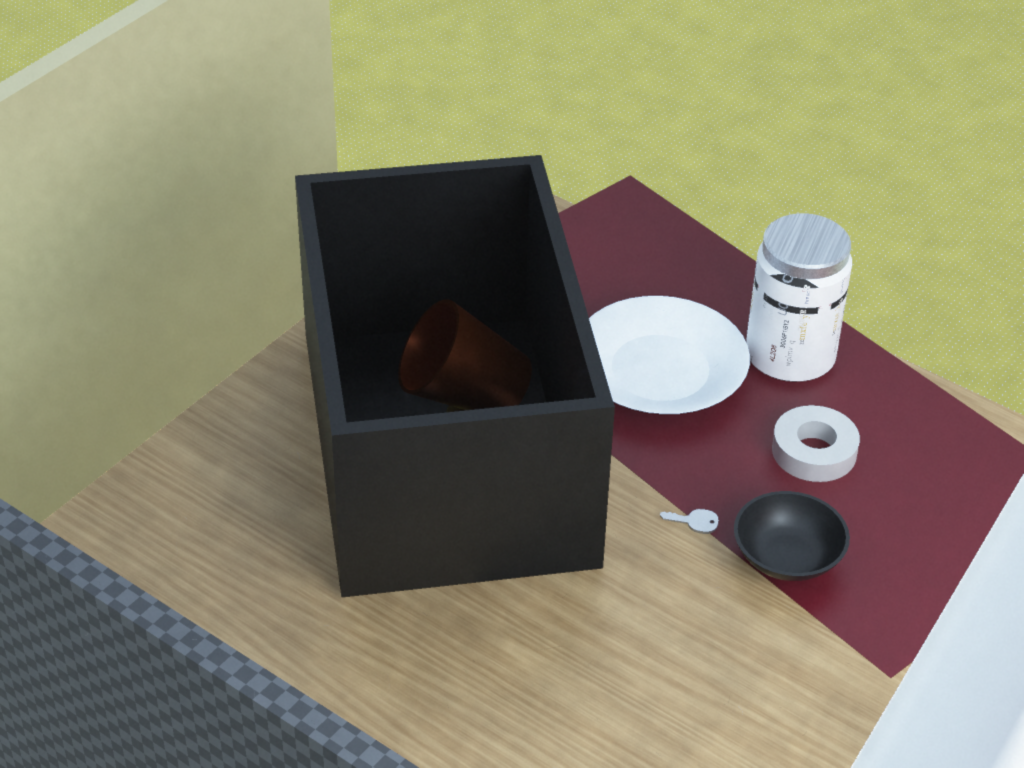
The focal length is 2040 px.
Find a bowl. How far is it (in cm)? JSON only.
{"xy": [791, 535], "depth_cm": 157.7}
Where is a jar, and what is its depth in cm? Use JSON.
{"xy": [799, 297], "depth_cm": 164.1}
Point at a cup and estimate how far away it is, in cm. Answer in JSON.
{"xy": [467, 365], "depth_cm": 156.9}
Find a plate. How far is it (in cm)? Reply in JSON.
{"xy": [669, 354], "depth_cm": 172.7}
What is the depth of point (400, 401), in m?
1.680
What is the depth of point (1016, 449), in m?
1.656
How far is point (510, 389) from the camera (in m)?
1.597
